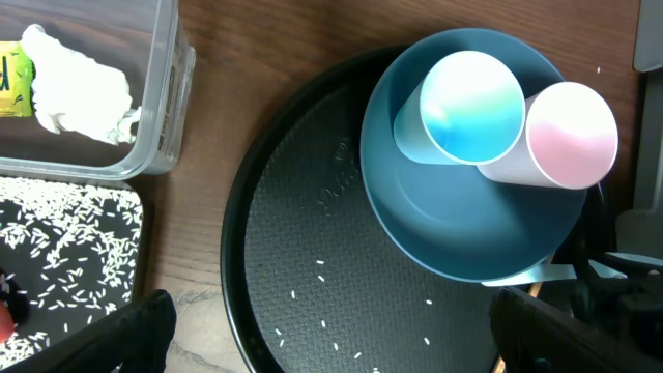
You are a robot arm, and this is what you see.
Alignment to the white tissue located at (81, 98), two components please: lateral and vertical. Reply in plain English. Before approaching the white tissue located at (81, 98), the arm must first move 17.7 cm left and 2.5 cm up.
I need the approach-axis distance from the fingertips to the light-blue cup located at (459, 122). Reply in plain English. Only counting the approach direction, the light-blue cup located at (459, 122) is forward of the fingertip plane by 19.7 cm.
With 22 cm more along my pointing direction, would I still be short of the pink cup located at (563, 154)? Write 1 for yes and 0 for no. 0
if the hand moves 9 cm straight ahead, does it still fall short of the white tissue located at (81, 98)
Write 1 for yes and 0 for no. 1
